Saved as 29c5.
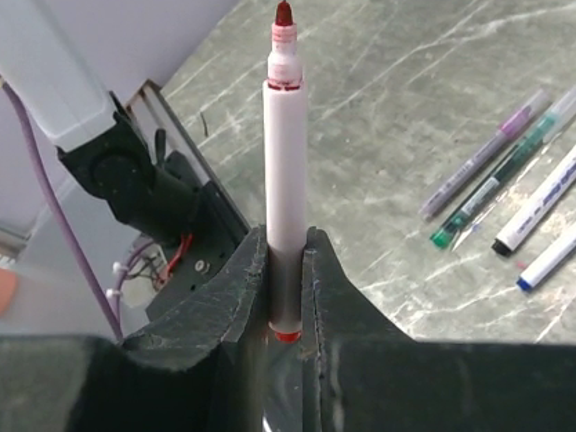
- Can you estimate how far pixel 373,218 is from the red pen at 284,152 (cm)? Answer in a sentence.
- They're about 30.7 cm apart.
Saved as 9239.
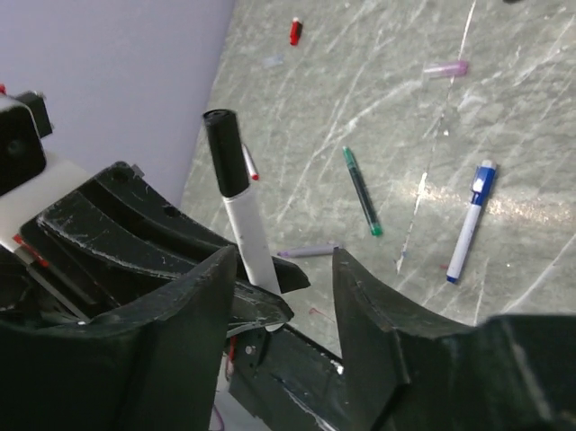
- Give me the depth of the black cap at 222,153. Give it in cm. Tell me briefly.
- Approximately 12.5 cm.
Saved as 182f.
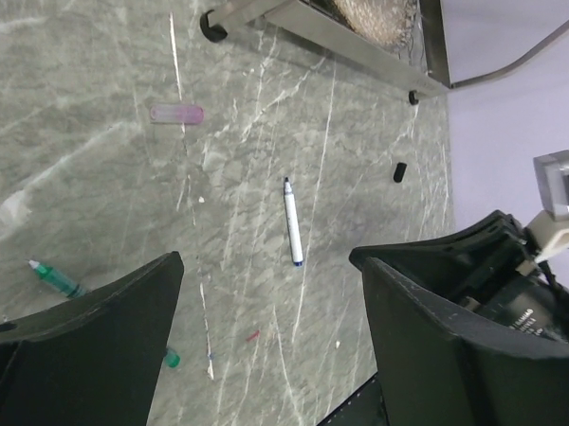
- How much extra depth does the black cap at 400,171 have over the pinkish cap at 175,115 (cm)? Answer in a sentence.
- That's about 27.3 cm.
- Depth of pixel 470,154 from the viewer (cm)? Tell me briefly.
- Looks like 74.0 cm.
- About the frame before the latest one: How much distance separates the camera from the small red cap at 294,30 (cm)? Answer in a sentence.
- Its depth is about 53.2 cm.
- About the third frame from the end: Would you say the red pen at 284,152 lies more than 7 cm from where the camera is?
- yep
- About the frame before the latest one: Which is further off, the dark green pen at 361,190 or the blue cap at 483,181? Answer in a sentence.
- It would be the dark green pen.
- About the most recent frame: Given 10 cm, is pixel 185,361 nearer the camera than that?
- nope
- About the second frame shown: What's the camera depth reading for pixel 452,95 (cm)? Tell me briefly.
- Around 34.6 cm.
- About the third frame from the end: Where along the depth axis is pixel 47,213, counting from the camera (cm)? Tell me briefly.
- Approximately 78.5 cm.
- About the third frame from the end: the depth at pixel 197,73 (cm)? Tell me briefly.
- About 69.4 cm.
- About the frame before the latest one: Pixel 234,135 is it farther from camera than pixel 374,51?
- nope
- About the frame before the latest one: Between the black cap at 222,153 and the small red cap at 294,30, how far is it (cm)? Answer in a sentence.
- They're about 48.1 cm apart.
